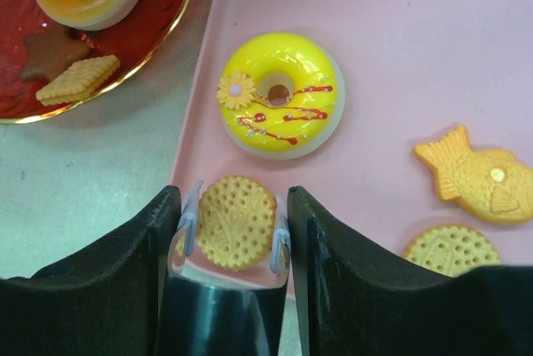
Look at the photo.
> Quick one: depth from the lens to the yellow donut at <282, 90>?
21.7 cm
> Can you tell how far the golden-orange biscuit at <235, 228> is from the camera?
14.1 cm
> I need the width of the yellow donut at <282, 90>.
6.4 cm
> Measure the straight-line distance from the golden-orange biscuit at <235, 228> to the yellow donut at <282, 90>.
9.9 cm
